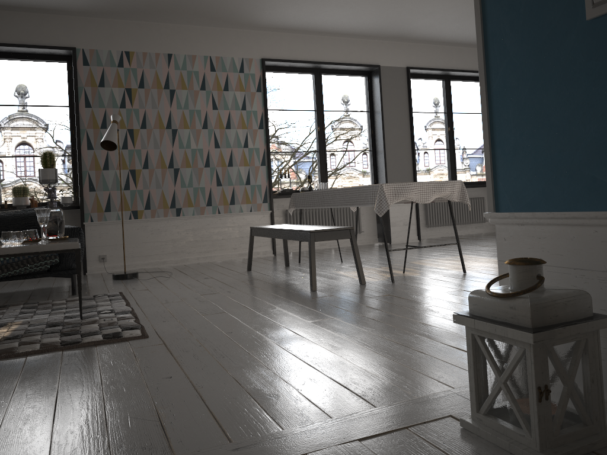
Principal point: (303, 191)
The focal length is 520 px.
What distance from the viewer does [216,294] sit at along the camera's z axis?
4.07m

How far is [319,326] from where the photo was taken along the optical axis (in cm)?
283

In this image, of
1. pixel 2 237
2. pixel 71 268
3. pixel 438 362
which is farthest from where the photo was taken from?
pixel 71 268

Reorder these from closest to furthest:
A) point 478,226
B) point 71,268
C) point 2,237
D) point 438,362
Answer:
point 438,362, point 2,237, point 71,268, point 478,226

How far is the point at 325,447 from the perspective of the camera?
1420 millimetres

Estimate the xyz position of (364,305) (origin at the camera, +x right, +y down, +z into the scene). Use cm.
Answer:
(38, 72, 332)

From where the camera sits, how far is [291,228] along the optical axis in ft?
14.5

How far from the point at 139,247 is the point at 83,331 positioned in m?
3.42

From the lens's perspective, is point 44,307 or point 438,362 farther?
point 44,307

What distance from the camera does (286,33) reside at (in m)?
7.15

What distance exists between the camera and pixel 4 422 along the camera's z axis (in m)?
1.74

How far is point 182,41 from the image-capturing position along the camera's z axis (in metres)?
6.59

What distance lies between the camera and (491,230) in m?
8.76

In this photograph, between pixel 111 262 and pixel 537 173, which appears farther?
pixel 111 262

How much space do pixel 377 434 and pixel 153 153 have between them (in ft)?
17.8

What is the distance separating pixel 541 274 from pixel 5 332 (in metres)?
2.93

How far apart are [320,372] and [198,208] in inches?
187

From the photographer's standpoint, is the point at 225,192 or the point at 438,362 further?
the point at 225,192

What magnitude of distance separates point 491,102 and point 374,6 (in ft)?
16.2

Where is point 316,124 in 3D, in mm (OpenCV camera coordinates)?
(182, -967, 7506)

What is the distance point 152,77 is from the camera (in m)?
6.42

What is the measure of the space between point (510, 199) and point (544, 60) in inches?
18.0

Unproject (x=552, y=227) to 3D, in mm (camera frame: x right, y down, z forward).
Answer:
(761, 108, 1600)
